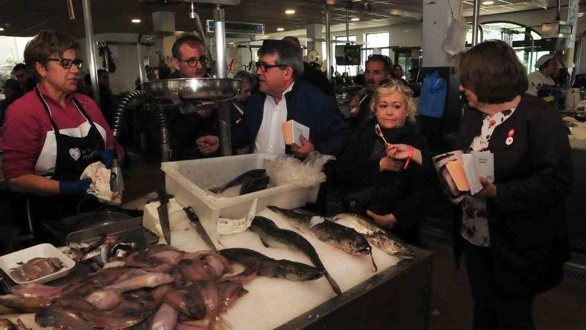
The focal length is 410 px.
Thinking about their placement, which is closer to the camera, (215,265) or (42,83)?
(215,265)

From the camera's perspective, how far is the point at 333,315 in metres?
1.17

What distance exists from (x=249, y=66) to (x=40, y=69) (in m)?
8.13

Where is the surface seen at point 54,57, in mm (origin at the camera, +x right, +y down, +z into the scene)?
(-1208, -543, 2098)

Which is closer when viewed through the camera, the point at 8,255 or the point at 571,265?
the point at 8,255

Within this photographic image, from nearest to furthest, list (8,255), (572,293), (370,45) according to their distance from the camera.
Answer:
(8,255)
(572,293)
(370,45)

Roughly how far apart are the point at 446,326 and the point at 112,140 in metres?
2.42

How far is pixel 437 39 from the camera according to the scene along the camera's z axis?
489 cm

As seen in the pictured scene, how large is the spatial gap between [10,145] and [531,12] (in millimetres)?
15392

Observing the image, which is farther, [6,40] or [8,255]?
[6,40]

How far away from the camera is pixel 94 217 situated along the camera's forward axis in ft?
6.01

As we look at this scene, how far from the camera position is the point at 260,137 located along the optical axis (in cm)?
265

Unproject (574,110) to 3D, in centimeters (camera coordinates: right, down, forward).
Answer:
(320, -62, 471)

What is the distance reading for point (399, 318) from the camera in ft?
4.59

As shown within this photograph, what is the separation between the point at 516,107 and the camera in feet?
5.88

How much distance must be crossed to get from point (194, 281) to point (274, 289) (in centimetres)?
24

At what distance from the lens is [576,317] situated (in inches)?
111

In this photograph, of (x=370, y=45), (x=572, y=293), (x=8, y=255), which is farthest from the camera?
(x=370, y=45)

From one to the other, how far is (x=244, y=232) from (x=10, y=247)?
115 cm

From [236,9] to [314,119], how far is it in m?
9.80

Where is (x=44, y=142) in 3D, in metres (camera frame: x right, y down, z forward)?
(-1.24, -0.11, 2.07)

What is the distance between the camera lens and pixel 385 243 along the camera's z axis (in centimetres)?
149

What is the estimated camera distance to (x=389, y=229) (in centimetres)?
225
